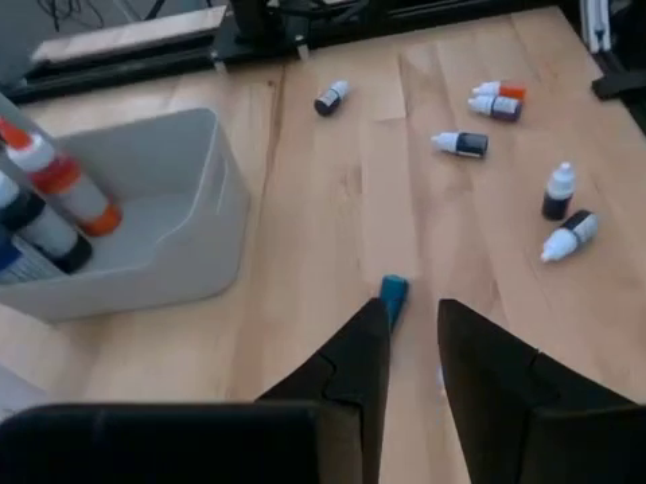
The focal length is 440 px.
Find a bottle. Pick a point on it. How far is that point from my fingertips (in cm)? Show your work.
Where the fingertips would meet: at (415, 322), depth ≈ 11.0 cm
Bottle: at (53, 168), depth ≈ 33.9 cm
Ahead = object depth − fingertip depth = 33.9 − 11.0 = 22.9 cm
Right of the fingertips ≈ -26.3 cm
Down from the fingertips ≈ -8.0 cm
Total distance = √(ahead² + right² + down²) = √(22.9² + (-26.3)² + (-8.0)²) = 35.8 cm
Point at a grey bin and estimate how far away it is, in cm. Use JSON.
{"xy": [160, 162], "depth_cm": 38.6}
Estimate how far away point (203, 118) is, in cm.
35.7
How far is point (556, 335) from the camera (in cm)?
27.5
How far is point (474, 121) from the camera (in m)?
0.411
